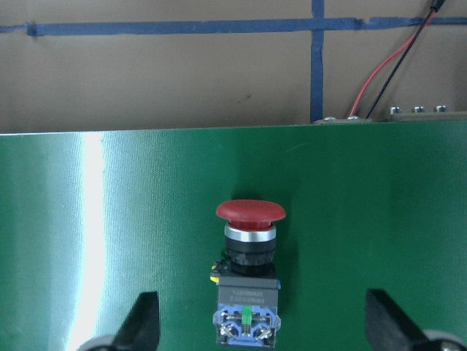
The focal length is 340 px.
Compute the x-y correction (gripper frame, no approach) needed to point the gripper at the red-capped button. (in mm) 5 left, then 33 up
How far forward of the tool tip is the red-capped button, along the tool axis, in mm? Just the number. 37
